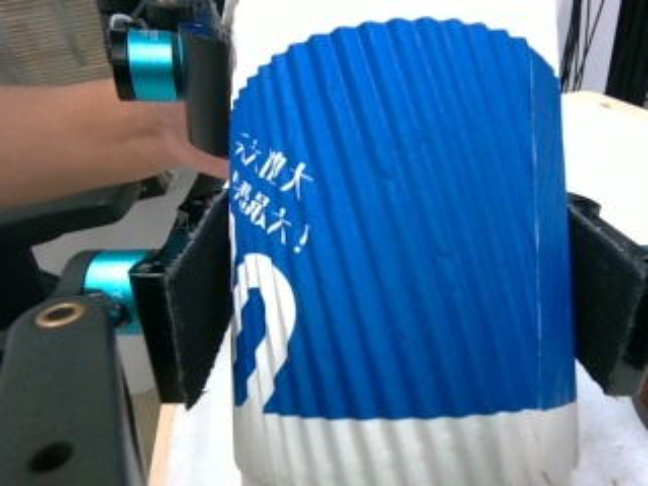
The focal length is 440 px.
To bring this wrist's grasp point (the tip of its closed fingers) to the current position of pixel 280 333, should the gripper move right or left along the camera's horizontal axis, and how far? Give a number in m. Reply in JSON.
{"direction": "left", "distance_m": 0.022}

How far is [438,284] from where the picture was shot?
67mm

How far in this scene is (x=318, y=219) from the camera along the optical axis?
69 millimetres

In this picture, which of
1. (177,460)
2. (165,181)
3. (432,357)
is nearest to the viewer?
(432,357)

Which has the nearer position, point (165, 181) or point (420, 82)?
point (420, 82)

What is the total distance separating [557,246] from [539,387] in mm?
24

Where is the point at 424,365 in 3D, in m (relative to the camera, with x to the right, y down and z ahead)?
(0.015, 0.019, 0.066)

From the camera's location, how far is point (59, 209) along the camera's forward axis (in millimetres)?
407

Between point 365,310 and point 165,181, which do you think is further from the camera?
point 165,181

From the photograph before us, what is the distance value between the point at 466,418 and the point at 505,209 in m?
0.03

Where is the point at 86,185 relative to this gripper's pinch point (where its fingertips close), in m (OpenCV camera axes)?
(-0.200, -0.051, 0.240)

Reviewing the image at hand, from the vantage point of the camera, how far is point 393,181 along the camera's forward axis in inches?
2.64

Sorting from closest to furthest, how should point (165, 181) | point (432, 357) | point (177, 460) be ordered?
point (432, 357) → point (177, 460) → point (165, 181)

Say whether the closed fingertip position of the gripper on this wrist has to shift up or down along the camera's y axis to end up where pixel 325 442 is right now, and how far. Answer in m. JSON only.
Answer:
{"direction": "down", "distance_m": 0.024}

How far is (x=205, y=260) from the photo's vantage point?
0.09 meters

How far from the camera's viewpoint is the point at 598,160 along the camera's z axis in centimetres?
42.4

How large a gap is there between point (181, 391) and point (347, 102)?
0.198 ft

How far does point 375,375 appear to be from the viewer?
0.07 meters

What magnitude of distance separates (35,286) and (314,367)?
482mm

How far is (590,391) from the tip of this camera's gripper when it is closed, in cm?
18.4

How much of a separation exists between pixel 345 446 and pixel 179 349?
0.114ft

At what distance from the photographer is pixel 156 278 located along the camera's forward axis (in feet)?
0.25

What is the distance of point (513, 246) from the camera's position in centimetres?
6.9

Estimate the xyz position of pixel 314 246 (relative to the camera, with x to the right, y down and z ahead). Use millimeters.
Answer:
(-1, 0, 69)

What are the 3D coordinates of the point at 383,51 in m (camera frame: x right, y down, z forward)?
(0.010, -0.031, 0.071)

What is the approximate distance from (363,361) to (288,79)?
0.05 m

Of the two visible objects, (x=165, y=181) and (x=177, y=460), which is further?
(x=165, y=181)
